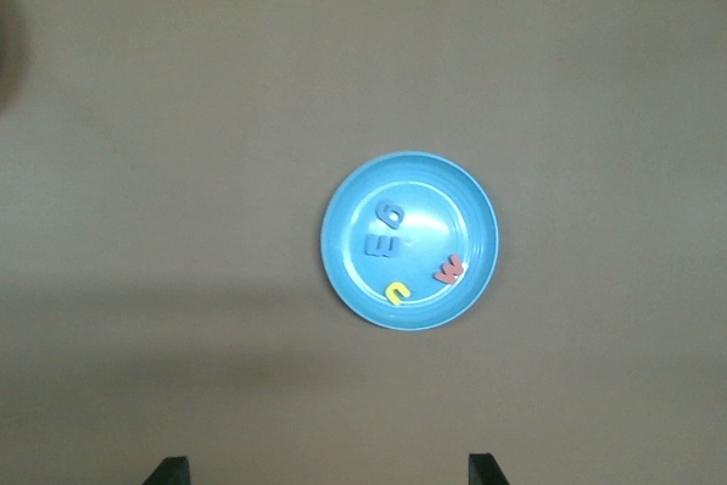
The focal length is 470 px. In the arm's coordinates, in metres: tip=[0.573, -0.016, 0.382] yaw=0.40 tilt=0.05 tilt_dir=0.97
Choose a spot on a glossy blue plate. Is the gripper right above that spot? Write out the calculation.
Glossy blue plate: pixel (409, 229)
Spot straight below the gripper: (336, 311)
Gap right in the image ≈ 0.085 m
Gap up in the image ≈ 0.092 m
Image right, in the arm's axes = (cos(yaw), sin(yaw)) = (cos(0.40), sin(0.40)) = (0.921, 0.389)
Image up, in the arm's axes = (-sin(yaw), cos(yaw)) = (-0.389, 0.921)
Move = gap right × image right + gap up × image up = 0.085 × (0.921, 0.389) + 0.092 × (-0.389, 0.921) = (0.042, 0.118) m
Goal = tip + move = (0.573, -0.016) + (0.042, 0.118) = (0.615, 0.102) m
Distance to move = √(0.042² + 0.118²) = 0.125 m
Lined up (within 0.02 m)? 0.125 ≥ 0.02, so no
